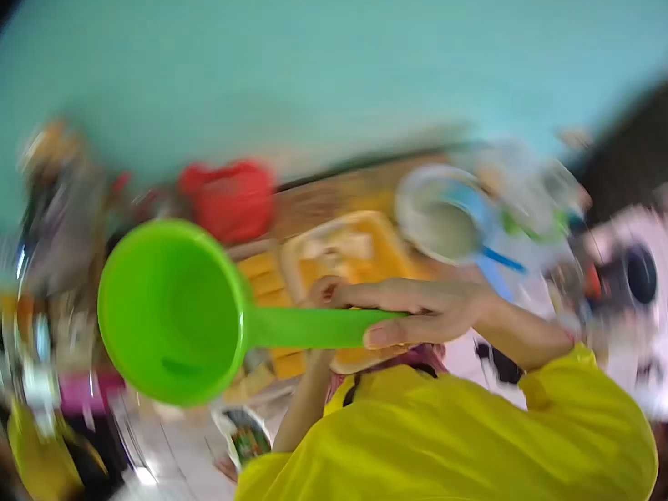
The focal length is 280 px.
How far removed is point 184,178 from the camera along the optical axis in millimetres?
551

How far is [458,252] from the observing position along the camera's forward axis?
0.573 meters

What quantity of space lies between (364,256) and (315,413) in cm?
35.2

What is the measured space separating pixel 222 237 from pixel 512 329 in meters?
0.624

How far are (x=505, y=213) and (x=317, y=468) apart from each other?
0.710 metres

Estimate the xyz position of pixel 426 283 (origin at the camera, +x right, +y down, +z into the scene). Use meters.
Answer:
(0.066, 0.024, 0.191)

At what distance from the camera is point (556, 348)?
0.234 m

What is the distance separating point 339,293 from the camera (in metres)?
0.206

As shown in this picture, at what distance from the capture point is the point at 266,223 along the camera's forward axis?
71.0 cm

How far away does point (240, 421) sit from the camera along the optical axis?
762 millimetres

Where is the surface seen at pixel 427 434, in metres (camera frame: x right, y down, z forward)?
(0.076, 0.161, 0.195)

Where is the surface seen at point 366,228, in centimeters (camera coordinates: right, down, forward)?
(7.2, -5.0, 62.6)

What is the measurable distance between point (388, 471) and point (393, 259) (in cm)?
48.0

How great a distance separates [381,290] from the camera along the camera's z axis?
19.6 cm

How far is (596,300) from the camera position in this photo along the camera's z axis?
1.049 meters

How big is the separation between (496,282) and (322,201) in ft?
1.620

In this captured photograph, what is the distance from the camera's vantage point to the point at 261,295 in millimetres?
645
